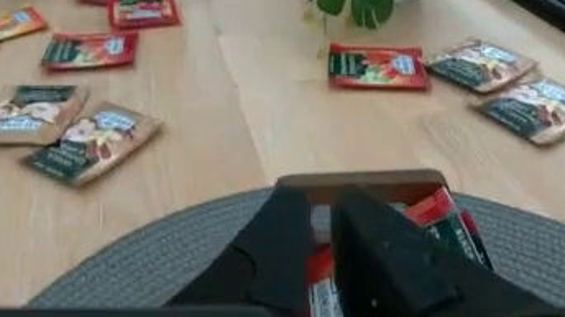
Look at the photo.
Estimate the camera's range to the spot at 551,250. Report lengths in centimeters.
Roughly 27.0 cm from the viewpoint.
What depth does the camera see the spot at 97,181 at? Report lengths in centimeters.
31.2 cm, roughly.
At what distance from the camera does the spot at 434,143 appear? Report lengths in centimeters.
It's about 34.3 cm away.
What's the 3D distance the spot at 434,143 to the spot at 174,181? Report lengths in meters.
I'd say 0.164 m.
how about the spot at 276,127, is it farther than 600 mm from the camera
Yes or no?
no
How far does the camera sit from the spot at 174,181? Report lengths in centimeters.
About 31.2 cm from the camera.
